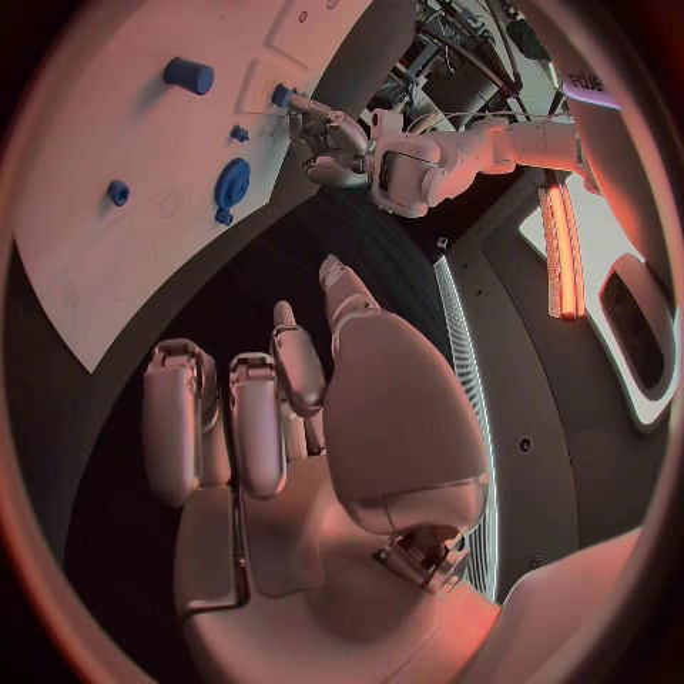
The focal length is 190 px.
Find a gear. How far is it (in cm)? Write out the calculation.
Location: (231, 184)
Edge pixels: (229, 207), (236, 160)
Size in pixels = √((236 - 229)² + (207 - 160)²) = 48 px
Actual size ≈ 5.2 cm
Distance from the camera = focal length × actual size / size in pixels = 190 × 5.2 / 48 = 20.6 cm
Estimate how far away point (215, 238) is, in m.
0.270
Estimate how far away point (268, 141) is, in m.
0.219
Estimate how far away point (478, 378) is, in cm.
159.6
